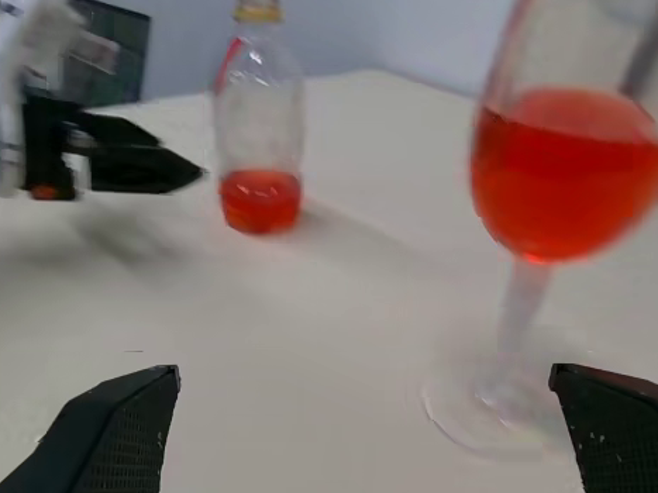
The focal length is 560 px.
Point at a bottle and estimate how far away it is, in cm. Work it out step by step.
Location: (258, 89)
Opposite edges: (214, 112), (303, 112)
Span in the image = 303 - 214 = 89 px
Physical span ~ 6.0 cm
Depth = focal length * physical span / span in the image = 560 * 6.0 / 89 = 37.8 cm
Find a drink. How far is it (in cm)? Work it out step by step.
Location: (262, 199)
Opposite edges: (221, 202), (300, 202)
Span in the image = 300 - 221 = 79 px
Physical span ~ 5.8 cm
Depth = focal length * physical span / span in the image = 560 * 5.8 / 79 = 41.1 cm
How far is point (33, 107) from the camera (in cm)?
32.0
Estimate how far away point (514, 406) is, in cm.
27.8
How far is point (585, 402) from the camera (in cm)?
9.3
